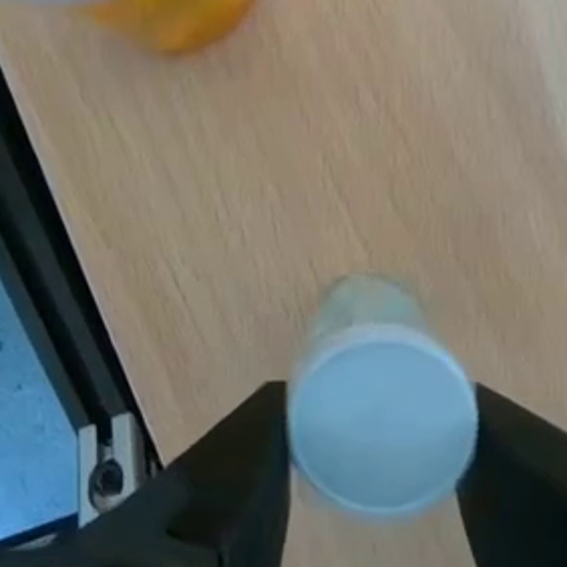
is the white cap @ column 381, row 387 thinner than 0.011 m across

No

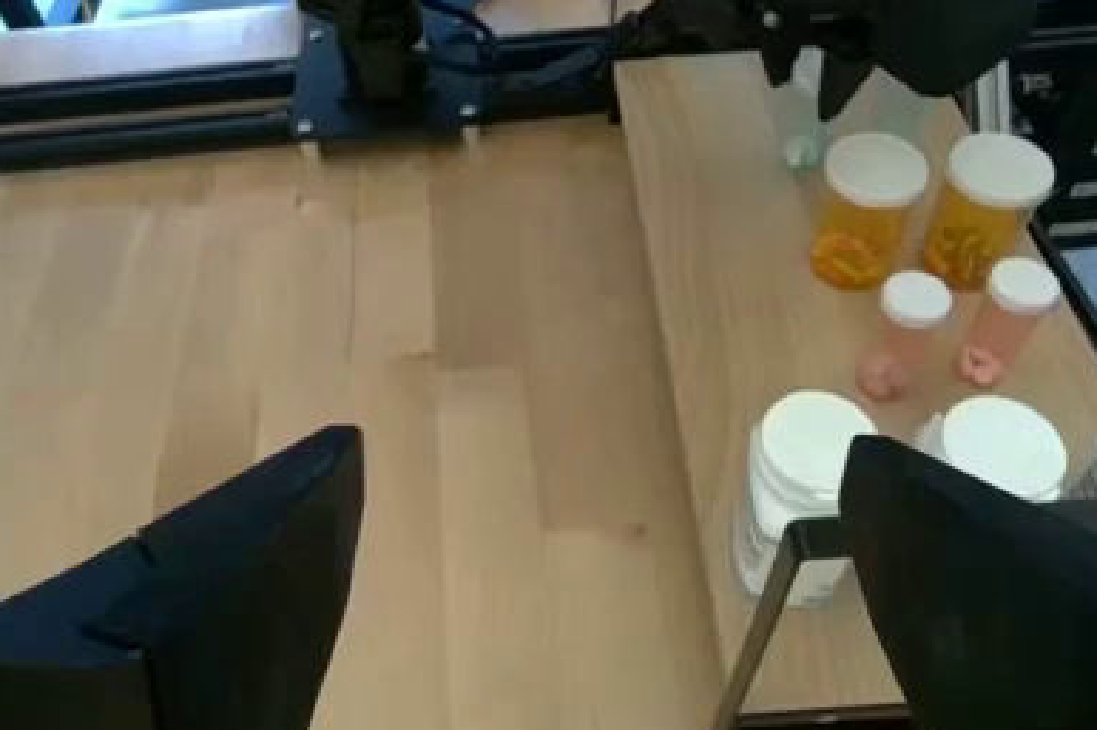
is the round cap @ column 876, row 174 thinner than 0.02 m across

No

